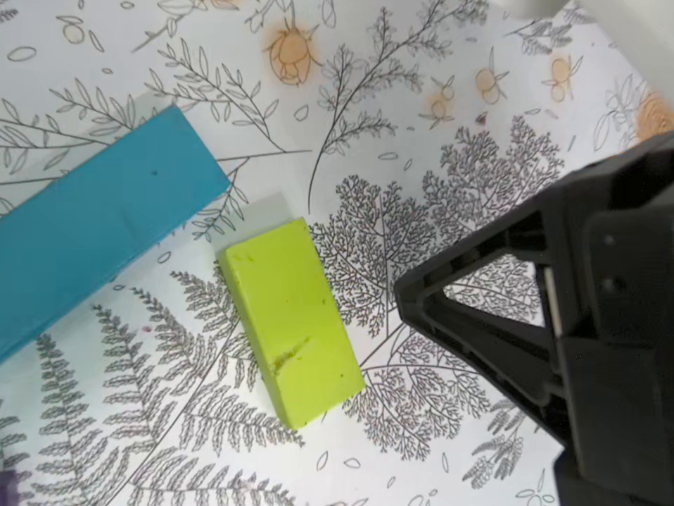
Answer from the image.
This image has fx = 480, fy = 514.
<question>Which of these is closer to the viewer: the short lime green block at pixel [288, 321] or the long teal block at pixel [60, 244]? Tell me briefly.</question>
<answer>Pretty sure it's the long teal block.</answer>
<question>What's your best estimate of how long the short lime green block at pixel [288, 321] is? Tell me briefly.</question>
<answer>Roughly 58 mm.</answer>
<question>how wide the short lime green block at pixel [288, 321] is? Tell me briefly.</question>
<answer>Maybe 31 mm.</answer>
